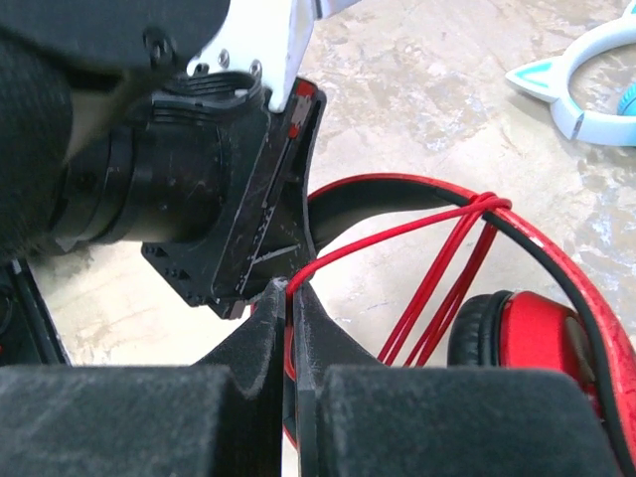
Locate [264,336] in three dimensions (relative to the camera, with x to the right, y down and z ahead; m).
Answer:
(-0.012, 0.021, 0.093)

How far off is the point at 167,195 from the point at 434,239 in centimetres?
29.9

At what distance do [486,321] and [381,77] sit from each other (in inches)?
14.53

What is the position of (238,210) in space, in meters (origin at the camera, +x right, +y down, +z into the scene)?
(-0.029, -0.010, 0.155)

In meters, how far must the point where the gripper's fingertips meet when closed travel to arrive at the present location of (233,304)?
0.030

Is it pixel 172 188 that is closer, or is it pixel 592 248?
pixel 172 188

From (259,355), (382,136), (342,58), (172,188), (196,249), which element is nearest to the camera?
(259,355)

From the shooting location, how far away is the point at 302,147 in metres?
0.176

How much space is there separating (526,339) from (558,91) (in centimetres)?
31.6

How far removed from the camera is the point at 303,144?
17.5cm

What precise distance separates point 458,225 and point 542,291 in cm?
22.8

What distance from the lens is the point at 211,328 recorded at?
0.399 meters

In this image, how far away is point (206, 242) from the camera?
0.164m

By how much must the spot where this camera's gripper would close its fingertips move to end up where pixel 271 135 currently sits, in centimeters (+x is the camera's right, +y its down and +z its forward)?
(-0.6, -5.3, 0.0)

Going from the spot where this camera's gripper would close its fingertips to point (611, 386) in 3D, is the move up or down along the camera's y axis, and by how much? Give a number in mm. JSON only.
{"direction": "down", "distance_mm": 32}

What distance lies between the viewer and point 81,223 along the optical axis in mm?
128

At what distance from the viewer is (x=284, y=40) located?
14.5 centimetres

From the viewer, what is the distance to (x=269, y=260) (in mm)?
204

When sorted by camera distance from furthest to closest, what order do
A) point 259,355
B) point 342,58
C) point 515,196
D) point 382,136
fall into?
point 342,58
point 382,136
point 515,196
point 259,355

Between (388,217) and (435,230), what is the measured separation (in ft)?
0.146

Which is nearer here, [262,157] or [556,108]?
[262,157]

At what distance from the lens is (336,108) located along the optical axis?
463 millimetres

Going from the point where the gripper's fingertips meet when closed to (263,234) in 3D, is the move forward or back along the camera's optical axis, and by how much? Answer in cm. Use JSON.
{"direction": "forward", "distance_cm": 3.0}

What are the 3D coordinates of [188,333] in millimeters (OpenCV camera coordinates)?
(-123, 90, 401)

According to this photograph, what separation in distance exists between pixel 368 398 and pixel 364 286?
362mm

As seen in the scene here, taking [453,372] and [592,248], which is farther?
[592,248]

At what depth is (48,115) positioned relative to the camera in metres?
0.079
